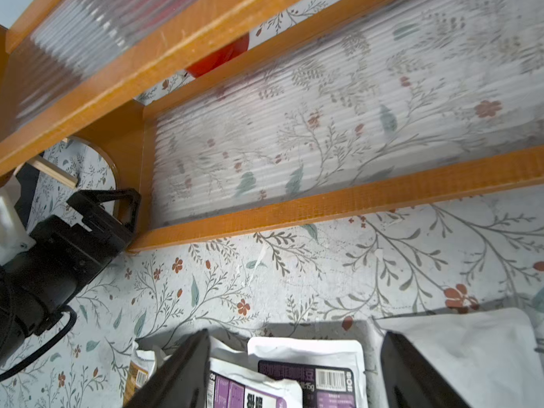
What translation of the gripper, in its own frame, lands the fingertips on the purple pouches at (325, 389)?
Answer: Approximately 1.8 centimeters to the right, 10.8 centimeters down and 4.7 centimeters forward.
